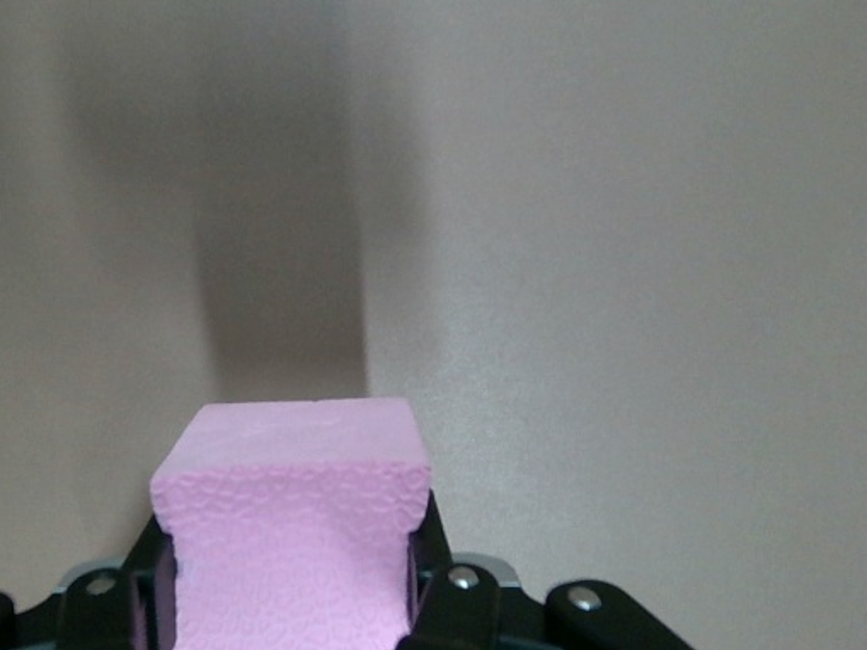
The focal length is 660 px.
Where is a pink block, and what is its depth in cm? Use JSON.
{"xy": [288, 502], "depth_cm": 13.2}
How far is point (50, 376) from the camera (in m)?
0.28
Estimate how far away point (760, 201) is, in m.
0.27
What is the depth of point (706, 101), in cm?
26.5
